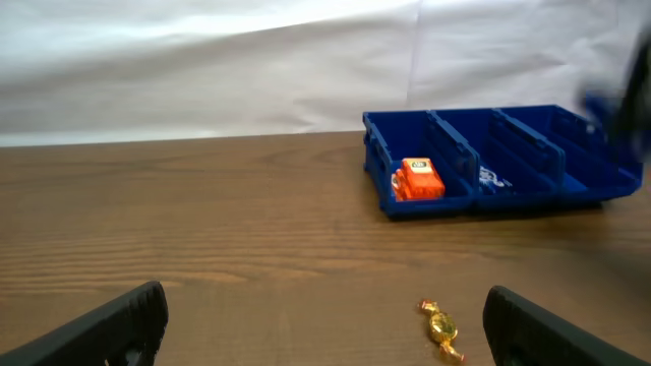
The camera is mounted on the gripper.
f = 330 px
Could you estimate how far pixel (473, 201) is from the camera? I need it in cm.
36.6
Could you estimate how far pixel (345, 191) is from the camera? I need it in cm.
44.6
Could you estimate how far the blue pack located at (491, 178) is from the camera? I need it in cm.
42.9
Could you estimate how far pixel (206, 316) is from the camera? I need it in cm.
28.4
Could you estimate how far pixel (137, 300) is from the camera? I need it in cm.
8.7
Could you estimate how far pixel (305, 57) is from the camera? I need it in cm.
53.4
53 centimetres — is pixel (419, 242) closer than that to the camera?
Yes
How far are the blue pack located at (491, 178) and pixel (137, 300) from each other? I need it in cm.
44.0
